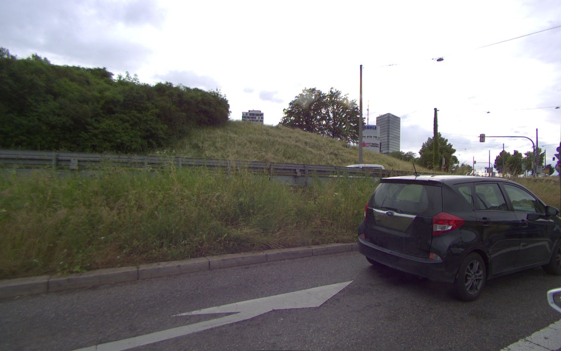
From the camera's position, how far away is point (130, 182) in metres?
5.75

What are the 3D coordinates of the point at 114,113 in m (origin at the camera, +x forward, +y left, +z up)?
(20.72, 12.14, 4.47)

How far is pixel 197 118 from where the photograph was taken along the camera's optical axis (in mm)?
30978

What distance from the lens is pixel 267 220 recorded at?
5747 mm

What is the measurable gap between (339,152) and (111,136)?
24135mm

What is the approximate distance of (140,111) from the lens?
2275cm

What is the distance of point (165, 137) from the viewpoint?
2433cm

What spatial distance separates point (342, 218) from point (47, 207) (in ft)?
18.8

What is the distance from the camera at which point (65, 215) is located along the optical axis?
15.1ft

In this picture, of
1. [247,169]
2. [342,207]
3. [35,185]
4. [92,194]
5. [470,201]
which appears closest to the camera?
[470,201]

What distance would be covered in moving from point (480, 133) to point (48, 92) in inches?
1715

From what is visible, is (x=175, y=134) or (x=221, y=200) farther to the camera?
(x=175, y=134)

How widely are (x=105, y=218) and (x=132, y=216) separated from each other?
1.79 ft

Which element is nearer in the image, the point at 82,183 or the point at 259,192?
the point at 82,183

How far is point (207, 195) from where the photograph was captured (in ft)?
20.8

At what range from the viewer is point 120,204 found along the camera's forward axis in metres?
5.40

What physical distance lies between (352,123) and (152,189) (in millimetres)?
47547

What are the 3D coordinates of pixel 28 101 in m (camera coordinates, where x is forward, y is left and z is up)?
(18.09, 15.96, 4.62)

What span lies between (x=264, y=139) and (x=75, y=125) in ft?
54.7

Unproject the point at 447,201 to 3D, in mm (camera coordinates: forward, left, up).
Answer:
(3660, -2098, -298)

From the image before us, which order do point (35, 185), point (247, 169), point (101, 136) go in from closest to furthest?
point (35, 185) < point (247, 169) < point (101, 136)

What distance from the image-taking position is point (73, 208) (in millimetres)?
5096

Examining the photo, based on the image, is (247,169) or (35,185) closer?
(35,185)
